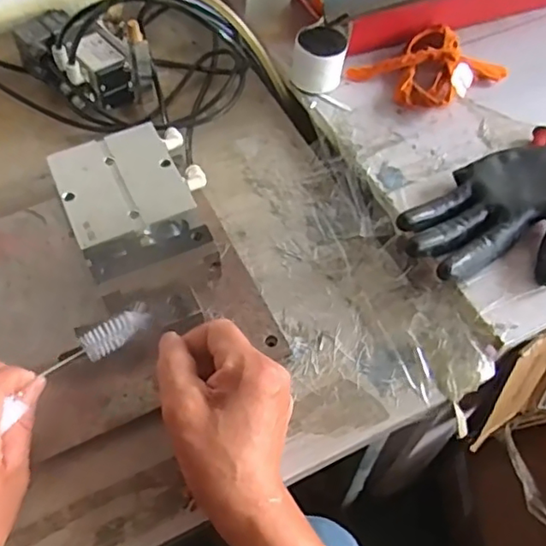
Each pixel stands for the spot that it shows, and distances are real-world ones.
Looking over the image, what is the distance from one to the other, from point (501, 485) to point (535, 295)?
471mm

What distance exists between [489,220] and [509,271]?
4.4 cm

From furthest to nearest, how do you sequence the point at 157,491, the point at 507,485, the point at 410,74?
the point at 507,485, the point at 410,74, the point at 157,491

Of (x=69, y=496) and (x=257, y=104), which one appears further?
(x=257, y=104)

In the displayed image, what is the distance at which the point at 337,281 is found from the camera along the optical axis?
1.593ft

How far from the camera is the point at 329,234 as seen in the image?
510mm

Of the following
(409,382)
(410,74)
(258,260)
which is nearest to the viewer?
(409,382)

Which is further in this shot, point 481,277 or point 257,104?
point 257,104

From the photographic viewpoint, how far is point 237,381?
34.6cm

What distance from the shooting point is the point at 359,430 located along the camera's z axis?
0.41m

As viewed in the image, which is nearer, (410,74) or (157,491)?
(157,491)

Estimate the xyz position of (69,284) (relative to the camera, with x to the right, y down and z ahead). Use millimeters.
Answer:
(-164, 9, 468)

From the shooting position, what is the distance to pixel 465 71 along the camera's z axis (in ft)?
1.90

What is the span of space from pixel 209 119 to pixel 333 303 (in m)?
0.23

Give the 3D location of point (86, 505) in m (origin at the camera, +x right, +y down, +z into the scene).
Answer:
(-0.125, 0.156, 0.391)

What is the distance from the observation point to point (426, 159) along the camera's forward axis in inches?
21.07

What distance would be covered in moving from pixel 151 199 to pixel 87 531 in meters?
0.25

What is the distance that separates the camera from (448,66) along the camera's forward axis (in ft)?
1.89

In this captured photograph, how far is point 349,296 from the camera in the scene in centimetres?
47.7

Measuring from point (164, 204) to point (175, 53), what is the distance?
0.927 ft

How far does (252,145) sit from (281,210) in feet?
0.28

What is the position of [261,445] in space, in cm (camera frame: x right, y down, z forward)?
(-0.7, 10.4, 34.9)

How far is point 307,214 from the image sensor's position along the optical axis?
1.721 feet
